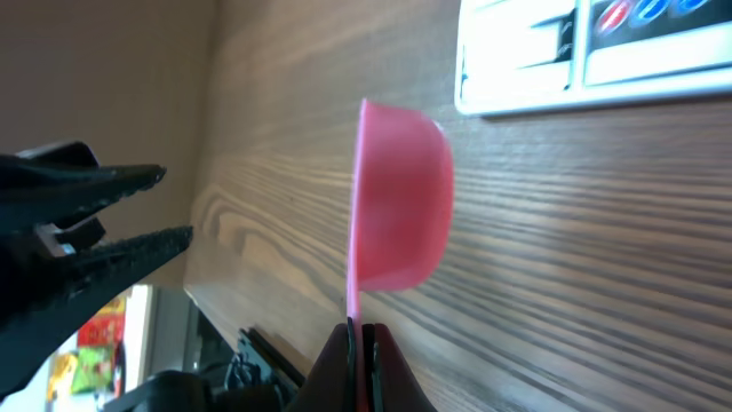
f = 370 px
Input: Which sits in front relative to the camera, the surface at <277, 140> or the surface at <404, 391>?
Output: the surface at <404, 391>
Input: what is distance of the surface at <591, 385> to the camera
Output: 182 mm
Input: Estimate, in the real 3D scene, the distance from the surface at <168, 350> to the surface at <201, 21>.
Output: 1759 mm
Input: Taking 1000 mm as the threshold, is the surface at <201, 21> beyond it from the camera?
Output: nope
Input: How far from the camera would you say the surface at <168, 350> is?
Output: 1924 mm
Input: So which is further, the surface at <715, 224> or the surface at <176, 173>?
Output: the surface at <176, 173>
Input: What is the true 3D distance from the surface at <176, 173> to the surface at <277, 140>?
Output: 407 mm
